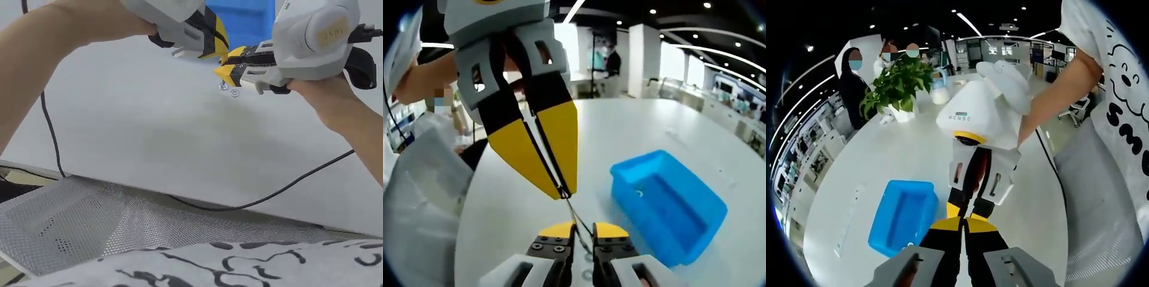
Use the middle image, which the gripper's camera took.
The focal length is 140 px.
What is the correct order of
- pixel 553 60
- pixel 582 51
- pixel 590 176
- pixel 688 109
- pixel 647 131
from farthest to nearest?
pixel 582 51, pixel 688 109, pixel 647 131, pixel 590 176, pixel 553 60

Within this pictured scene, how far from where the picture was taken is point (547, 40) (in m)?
0.07

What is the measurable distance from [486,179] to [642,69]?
3.59m

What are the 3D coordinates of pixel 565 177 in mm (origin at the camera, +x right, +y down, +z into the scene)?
(-6, 20, 81)

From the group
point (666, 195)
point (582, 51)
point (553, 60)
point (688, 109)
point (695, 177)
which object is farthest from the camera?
point (582, 51)

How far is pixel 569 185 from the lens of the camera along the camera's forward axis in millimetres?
82

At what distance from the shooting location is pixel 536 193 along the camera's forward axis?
0.24 metres

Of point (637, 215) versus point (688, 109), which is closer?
point (637, 215)

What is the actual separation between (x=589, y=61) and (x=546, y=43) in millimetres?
1947

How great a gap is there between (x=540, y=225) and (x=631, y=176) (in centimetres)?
16.7

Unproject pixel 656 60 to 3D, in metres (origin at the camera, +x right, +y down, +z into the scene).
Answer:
(2.030, -2.167, 2.656)

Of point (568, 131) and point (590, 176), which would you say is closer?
point (568, 131)

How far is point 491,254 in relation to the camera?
13.1cm

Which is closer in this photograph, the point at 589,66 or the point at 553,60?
the point at 553,60

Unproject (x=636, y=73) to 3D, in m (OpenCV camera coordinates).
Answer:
(1.511, -1.771, 2.945)

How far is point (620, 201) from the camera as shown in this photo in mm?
198

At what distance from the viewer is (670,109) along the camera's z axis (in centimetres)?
64.3

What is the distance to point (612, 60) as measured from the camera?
184.7cm

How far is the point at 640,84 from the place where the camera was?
2.95 metres

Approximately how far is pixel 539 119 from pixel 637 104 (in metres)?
0.74

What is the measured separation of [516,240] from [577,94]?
2471 mm

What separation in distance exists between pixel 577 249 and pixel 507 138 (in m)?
0.17

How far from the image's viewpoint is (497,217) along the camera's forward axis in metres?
0.19
